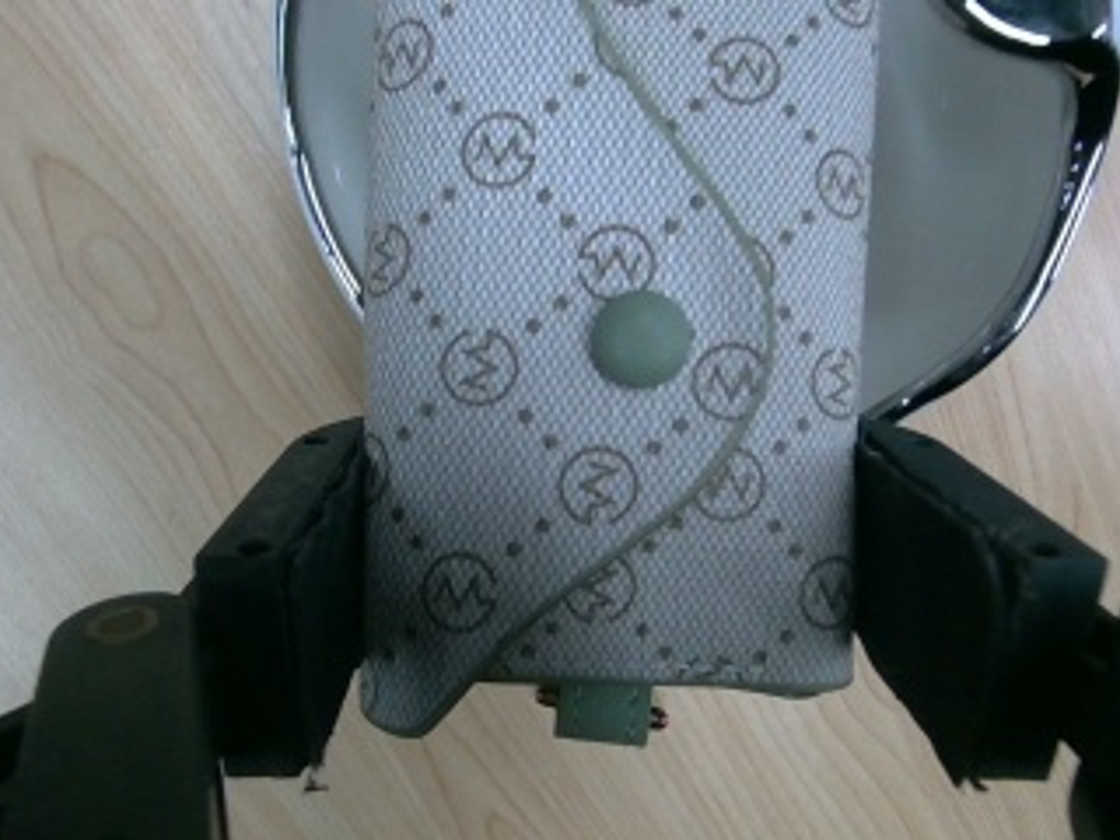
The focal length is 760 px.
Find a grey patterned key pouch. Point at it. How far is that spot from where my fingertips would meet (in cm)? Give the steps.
Where the fingertips would meet: at (601, 463), depth ≈ 11.2 cm
Grey patterned key pouch: at (614, 351), depth ≈ 7.2 cm
Ahead = object depth - fingertip depth = 7.2 - 11.2 = -4.0 cm
Right of the fingertips ≈ -0.2 cm
Down from the fingertips ≈ -1.3 cm
Total distance = sqrt(ahead^2 + right^2 + down^2) = sqrt((-4.0)^2 + (-0.2)^2 + (-1.3)^2) = 4.2 cm
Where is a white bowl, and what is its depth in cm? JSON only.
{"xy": [1006, 194], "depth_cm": 12.2}
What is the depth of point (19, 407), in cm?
18.2
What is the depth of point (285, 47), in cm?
11.4
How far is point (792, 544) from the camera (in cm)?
7.6
